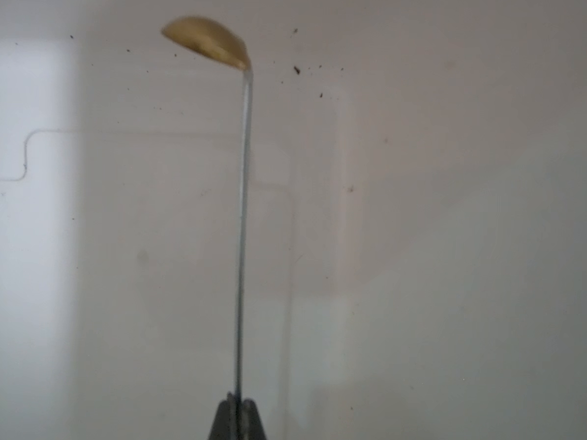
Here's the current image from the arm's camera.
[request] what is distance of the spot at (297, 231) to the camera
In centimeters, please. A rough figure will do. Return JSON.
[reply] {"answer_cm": 15}
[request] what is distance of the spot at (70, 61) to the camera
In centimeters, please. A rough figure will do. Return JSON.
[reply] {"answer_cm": 13}
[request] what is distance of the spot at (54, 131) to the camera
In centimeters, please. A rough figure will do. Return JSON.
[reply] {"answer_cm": 13}
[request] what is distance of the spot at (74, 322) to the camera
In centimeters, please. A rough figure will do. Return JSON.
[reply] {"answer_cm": 13}
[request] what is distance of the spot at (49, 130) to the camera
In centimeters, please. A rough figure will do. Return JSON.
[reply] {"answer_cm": 13}
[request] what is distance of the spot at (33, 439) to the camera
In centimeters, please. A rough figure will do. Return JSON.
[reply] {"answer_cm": 13}
